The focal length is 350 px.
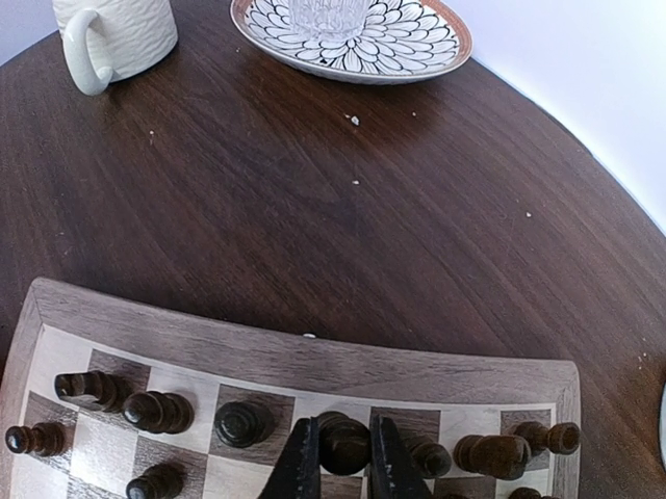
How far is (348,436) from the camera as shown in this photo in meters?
0.079

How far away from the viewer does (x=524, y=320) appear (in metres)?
0.185

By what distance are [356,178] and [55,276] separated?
0.629 feet

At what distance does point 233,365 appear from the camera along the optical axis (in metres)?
0.133

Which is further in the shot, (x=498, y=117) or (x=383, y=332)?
(x=498, y=117)

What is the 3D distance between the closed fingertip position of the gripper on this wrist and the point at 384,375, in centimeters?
5.0

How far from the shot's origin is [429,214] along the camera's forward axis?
0.208m

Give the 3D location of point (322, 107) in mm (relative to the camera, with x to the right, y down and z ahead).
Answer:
(-11, -99, 238)

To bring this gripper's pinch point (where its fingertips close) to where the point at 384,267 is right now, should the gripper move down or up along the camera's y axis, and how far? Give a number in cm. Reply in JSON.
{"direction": "up", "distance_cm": 4.3}

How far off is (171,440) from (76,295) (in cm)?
8.0

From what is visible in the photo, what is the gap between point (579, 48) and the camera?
238 mm

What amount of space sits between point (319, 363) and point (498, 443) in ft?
0.252

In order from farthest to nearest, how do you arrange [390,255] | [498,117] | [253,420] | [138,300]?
[498,117] → [390,255] → [138,300] → [253,420]

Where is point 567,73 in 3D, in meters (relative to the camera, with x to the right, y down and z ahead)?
(0.221, -0.167, 0.262)

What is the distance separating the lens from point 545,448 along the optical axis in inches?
4.52

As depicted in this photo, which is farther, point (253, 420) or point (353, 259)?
point (353, 259)

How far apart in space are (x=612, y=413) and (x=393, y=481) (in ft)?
0.670

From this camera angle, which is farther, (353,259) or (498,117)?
(498,117)

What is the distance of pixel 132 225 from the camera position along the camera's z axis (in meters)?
0.179

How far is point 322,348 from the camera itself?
0.463 feet

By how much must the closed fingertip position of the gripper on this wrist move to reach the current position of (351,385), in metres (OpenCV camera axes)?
(0.004, 0.002, 0.044)

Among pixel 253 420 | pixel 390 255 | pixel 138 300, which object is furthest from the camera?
pixel 390 255

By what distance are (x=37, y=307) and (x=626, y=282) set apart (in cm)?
38.0

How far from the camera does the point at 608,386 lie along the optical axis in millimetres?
171

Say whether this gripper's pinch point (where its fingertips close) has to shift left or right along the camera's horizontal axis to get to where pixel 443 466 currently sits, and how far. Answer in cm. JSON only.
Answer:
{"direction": "right", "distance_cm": 3.0}

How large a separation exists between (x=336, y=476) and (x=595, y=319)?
8.51 inches

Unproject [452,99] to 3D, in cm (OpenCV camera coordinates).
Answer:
(9.5, -12.3, 26.6)
